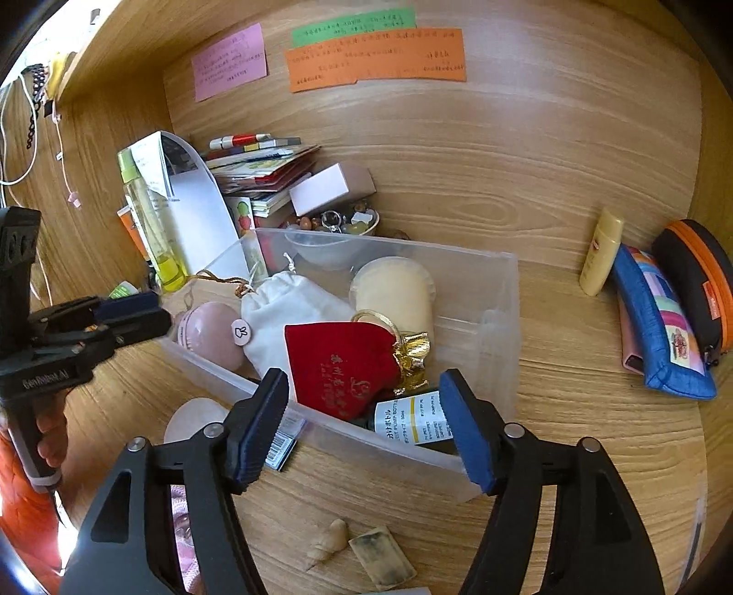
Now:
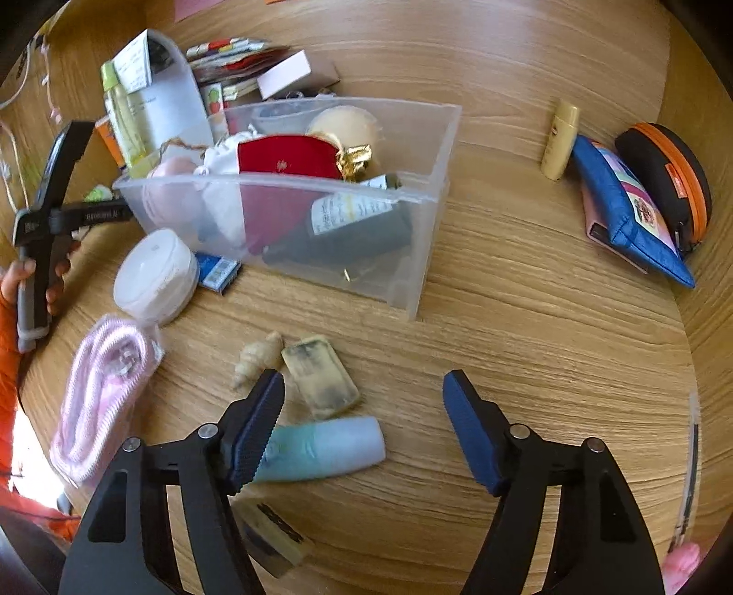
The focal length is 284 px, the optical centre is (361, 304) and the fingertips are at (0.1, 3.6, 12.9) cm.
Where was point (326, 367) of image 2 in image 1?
[389, 555]
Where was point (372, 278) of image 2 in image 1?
[426, 470]
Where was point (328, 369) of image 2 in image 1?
[390, 556]
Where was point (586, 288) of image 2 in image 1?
[616, 433]
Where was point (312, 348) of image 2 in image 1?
[376, 539]
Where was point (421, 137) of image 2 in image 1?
[473, 288]
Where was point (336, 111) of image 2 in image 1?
[385, 267]
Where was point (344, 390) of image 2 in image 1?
[404, 572]
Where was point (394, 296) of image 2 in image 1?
[446, 484]
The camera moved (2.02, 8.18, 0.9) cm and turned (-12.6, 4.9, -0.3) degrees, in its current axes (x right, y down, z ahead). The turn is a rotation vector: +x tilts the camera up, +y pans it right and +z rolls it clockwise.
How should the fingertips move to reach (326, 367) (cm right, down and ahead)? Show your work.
In image 1: (389, 555)
Lens distortion: too large to triangulate
Depth by eye ≈ 13.0 cm
Right of the camera = (x - centre x) · depth / focal length = (326 - 361) · 13.0 / 284 = -1.6 cm
Down from the camera = (y - centre y) · depth / focal length = (367 - 304) · 13.0 / 284 = 2.9 cm
From the fingertips = (right, down, depth) - fingertips = (-1.6, 2.9, 13.0) - (0.1, 3.6, 12.9) = (-1.7, -0.7, 0.1) cm
Between the fingers? yes
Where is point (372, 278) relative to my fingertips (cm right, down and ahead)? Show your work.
In image 1: (426, 470)
Lens distortion: too large to triangulate
Depth by eye ≈ 14.6 cm
Right of the camera = (x - centre x) · depth / focal length = (372 - 361) · 14.6 / 284 = 0.6 cm
Down from the camera = (y - centre y) · depth / focal length = (278 - 304) · 14.6 / 284 = -1.3 cm
From the fingertips = (right, down, depth) - fingertips = (0.6, -1.3, 14.6) - (0.1, 3.6, 12.9) = (0.5, -4.9, 1.7) cm
Between the fingers? no
